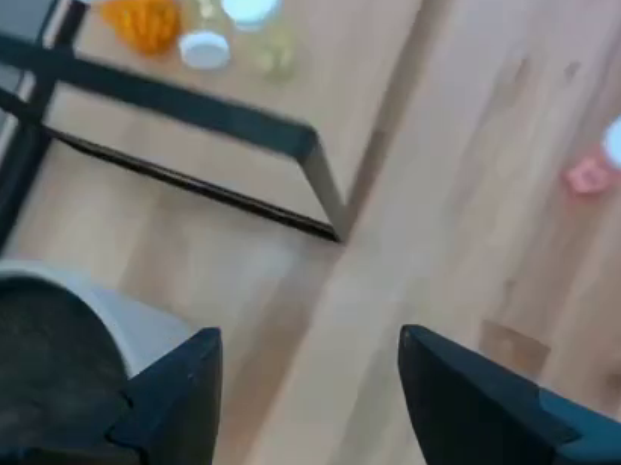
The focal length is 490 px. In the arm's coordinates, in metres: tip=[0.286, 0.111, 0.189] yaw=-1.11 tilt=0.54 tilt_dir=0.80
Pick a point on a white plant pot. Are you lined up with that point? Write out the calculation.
White plant pot: pixel (3, 343)
Spot straight below the gripper: (346, 343)
Offset right in the picture ≈ -0.147 m
Offset up in the picture ≈ 0.001 m
Picture right, in the arm's axes = (cos(yaw), sin(yaw)) = (cos(-1.11), sin(-1.11)) = (0.445, -0.896)
Picture up, in the arm's axes = (-sin(yaw), cos(yaw)) = (0.896, 0.445)
Move = offset right × picture right + offset up × picture up = -0.147 × (0.445, -0.896) + 0.001 × (0.896, 0.445) = (-0.065, 0.132) m
New position = tip + move = (0.286, 0.111) + (-0.065, 0.132) = (0.221, 0.243) m
Length of the move = √((-0.065)² + 0.132²) = 0.147 m
Lined up (within 0.02 m)? 0.147 ≥ 0.02, so no
